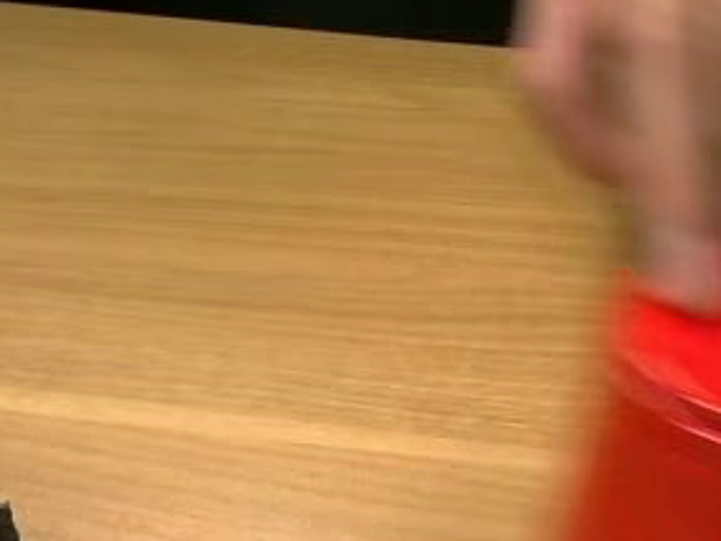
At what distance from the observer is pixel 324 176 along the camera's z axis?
46.9cm

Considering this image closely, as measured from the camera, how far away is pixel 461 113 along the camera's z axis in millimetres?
526

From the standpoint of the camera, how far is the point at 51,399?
0.342m

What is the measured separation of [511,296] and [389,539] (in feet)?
0.425

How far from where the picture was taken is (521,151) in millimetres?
490

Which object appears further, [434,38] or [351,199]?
[434,38]

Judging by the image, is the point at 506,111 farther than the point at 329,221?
Yes

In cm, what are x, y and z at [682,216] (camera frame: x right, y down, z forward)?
(6.3, -1.1, 18.7)

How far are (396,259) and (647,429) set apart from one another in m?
0.241

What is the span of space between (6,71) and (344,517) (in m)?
0.376

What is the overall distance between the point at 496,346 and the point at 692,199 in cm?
18.0

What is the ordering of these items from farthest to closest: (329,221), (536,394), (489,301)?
(329,221)
(489,301)
(536,394)

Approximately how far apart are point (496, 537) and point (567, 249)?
0.531ft

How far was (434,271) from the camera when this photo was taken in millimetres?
402

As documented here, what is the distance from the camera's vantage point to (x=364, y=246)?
0.419 meters

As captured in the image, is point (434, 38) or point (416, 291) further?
point (434, 38)

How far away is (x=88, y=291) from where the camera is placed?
39.2 cm

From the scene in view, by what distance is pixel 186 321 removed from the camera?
1.234ft

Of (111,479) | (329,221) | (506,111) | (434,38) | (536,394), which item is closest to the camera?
(111,479)

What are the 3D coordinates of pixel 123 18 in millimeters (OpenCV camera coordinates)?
(-148, -159, 632)

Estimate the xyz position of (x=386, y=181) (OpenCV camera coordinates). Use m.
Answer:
(0.013, -0.042, 0.464)

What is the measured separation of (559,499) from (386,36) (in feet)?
1.440

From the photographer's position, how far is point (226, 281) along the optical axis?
39.8 centimetres
